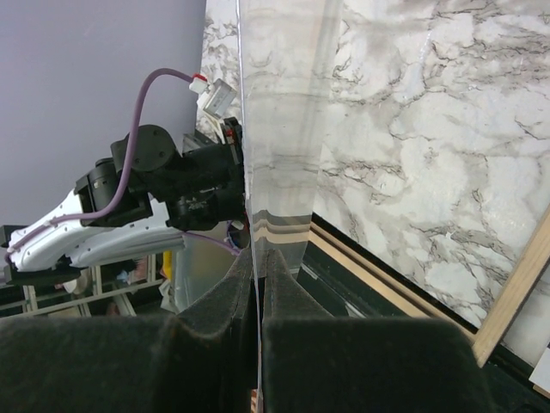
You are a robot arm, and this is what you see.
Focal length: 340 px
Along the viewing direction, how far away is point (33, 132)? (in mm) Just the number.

653

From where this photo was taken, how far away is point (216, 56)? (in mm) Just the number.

676

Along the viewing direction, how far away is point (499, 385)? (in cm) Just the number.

33.1

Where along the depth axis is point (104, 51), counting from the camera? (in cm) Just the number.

66.0

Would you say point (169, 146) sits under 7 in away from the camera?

No.

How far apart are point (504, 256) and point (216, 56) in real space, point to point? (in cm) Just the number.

60.7

